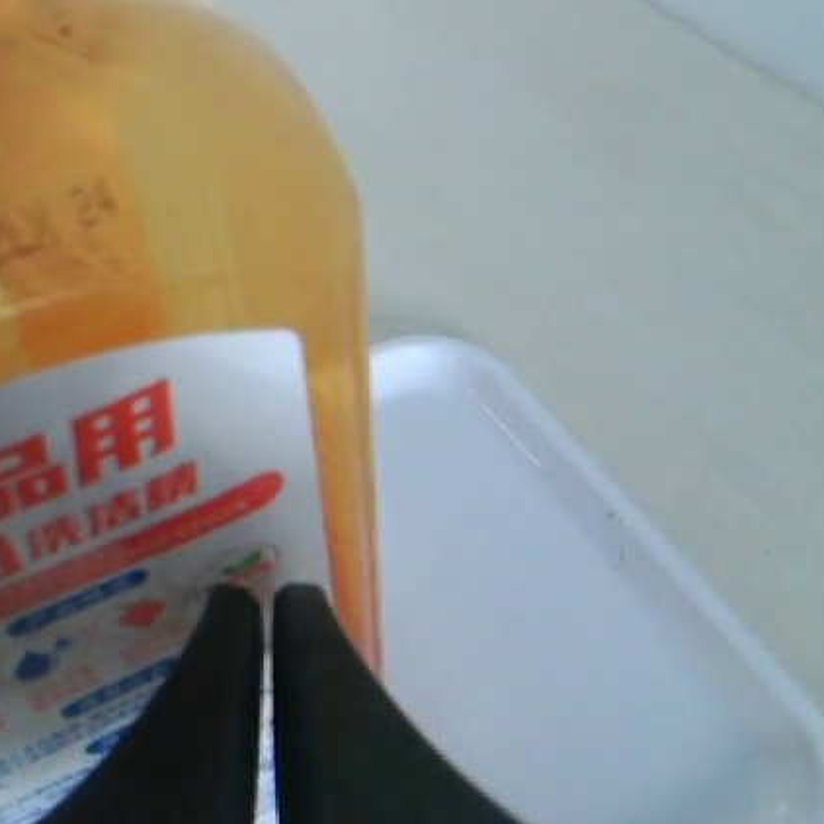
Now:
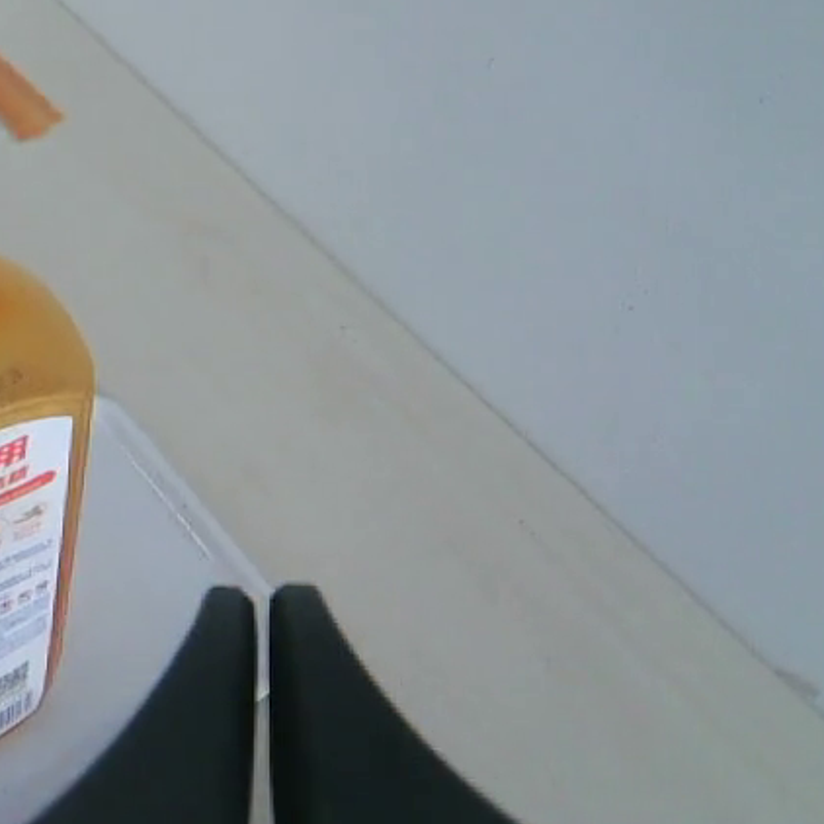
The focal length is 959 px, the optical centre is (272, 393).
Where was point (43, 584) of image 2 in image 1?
hidden
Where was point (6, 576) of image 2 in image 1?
hidden
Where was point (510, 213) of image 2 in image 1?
out of view
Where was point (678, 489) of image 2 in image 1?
out of view
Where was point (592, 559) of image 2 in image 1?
out of view
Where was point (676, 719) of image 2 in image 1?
out of view
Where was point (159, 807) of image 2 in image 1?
on the gripper
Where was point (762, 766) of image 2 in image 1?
out of view
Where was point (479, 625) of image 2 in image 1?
out of view
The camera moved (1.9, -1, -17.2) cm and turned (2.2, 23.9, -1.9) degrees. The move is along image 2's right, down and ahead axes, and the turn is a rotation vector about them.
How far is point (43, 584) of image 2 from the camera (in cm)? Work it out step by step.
In image 1: hidden, so can't triangulate
Depth ≈ 30.5 cm
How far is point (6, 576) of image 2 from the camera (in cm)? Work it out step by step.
In image 1: hidden, so can't triangulate
Depth ≈ 28.7 cm
